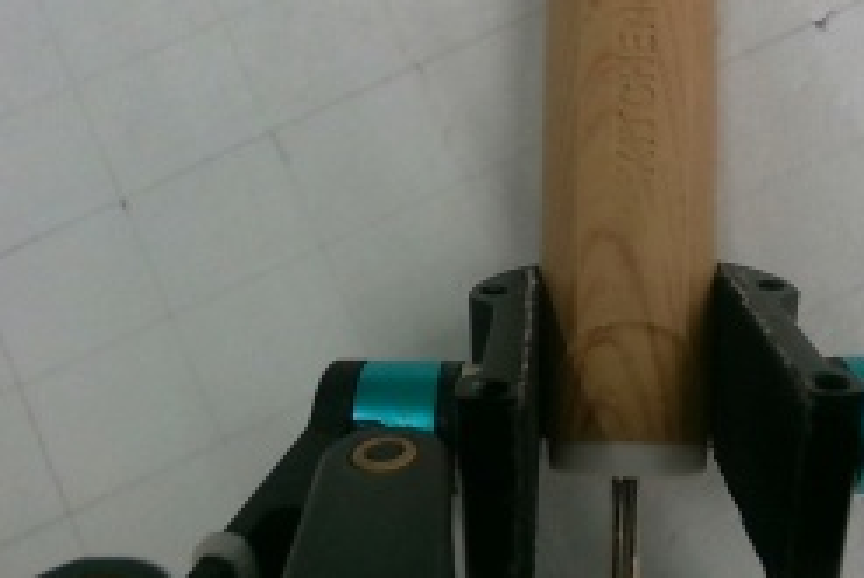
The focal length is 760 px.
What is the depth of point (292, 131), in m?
0.114
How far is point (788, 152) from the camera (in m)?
0.113
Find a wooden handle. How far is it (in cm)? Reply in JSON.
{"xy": [631, 36], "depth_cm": 8.9}
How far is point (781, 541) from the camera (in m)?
0.071
